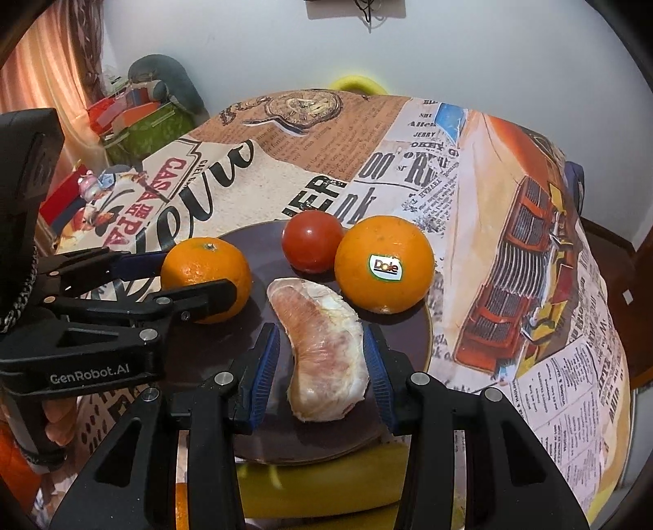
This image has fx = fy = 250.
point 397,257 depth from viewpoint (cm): 14
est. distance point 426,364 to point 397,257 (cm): 7
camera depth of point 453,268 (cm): 19
